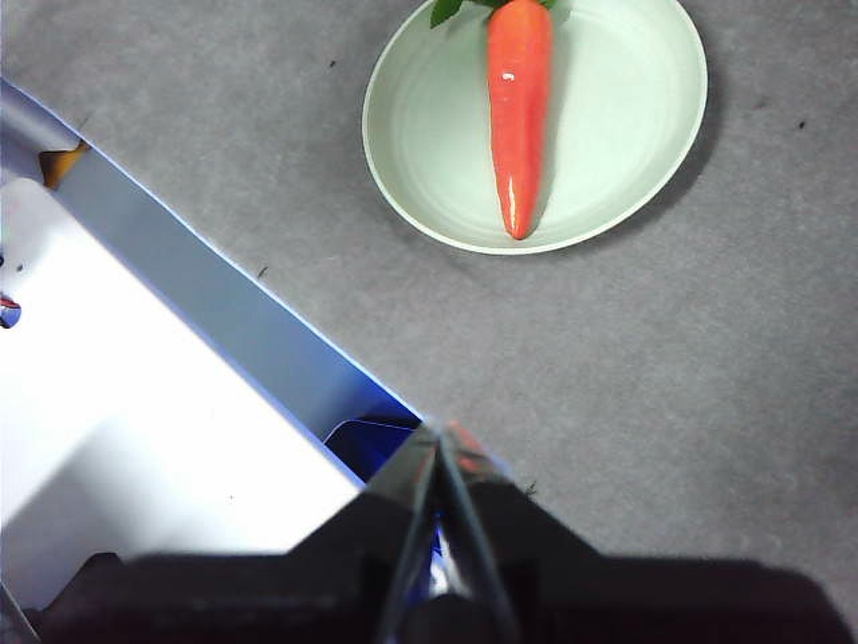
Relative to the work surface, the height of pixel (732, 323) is 0.0 cm.
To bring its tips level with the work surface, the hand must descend 19.7 cm.
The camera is 32.8 cm above the work surface.
